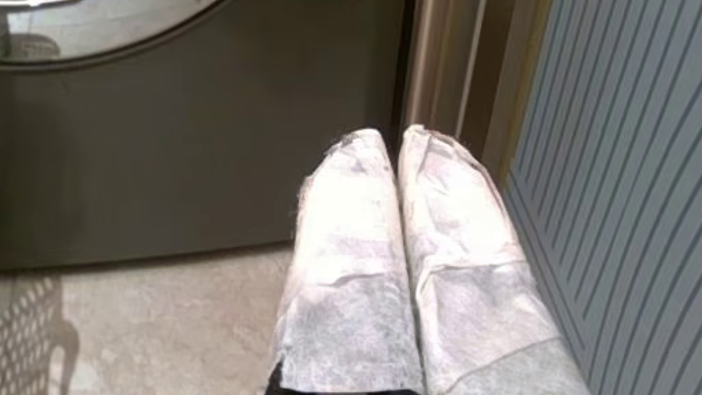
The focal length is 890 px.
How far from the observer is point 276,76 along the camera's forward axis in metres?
0.83

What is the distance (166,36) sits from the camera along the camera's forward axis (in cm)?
77.1

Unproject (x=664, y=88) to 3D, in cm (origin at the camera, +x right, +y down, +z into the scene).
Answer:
(15.9, -5.6, 45.4)

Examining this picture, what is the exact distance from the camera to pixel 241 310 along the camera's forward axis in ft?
3.11

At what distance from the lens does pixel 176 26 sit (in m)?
0.77

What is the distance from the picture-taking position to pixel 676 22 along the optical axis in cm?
44.0

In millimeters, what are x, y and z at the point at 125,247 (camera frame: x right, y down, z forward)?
(-244, 53, 948)

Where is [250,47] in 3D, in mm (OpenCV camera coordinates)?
(-92, -138, 803)

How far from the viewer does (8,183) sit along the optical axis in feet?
2.82

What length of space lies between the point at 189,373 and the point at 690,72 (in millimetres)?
606

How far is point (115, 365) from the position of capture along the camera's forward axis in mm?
887

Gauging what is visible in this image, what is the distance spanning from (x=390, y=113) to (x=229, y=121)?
0.17m

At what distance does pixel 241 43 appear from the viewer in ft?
2.62

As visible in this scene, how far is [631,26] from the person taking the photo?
0.47 m

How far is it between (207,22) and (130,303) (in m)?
0.34
